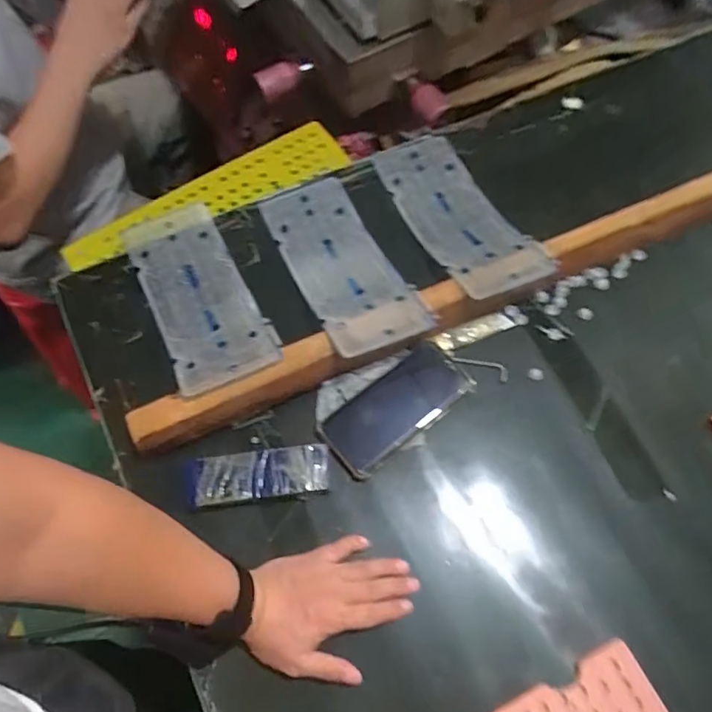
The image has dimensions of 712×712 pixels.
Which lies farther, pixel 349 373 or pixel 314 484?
pixel 349 373

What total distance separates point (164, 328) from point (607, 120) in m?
0.630

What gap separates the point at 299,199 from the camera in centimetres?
68.8

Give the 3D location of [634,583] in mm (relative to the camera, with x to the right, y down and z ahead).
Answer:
(271, 223, 498)

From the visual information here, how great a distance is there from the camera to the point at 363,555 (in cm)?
50.2

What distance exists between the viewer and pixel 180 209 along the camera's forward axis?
707mm

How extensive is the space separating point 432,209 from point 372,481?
347mm

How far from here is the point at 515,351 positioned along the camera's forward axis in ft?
1.922

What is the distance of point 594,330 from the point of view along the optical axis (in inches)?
23.66

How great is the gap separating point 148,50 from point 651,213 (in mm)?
1039

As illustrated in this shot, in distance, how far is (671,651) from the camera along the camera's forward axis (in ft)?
1.548

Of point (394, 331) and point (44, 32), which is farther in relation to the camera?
point (44, 32)

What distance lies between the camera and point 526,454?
540mm

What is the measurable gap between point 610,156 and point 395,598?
2.226ft

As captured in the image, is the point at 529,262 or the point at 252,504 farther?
the point at 529,262

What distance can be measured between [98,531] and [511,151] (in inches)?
26.35

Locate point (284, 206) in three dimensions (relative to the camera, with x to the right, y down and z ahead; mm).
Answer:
(-88, -179, 678)

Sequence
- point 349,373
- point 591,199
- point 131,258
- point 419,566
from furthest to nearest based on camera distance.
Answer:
1. point 591,199
2. point 131,258
3. point 349,373
4. point 419,566

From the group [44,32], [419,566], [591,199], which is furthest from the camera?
[44,32]

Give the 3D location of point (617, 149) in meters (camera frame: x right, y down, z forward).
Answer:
(0.367, -0.285, 0.783)

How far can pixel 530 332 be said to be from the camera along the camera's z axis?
1.951 feet

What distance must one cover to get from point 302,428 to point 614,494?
32.7 centimetres

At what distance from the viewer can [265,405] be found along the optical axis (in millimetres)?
554
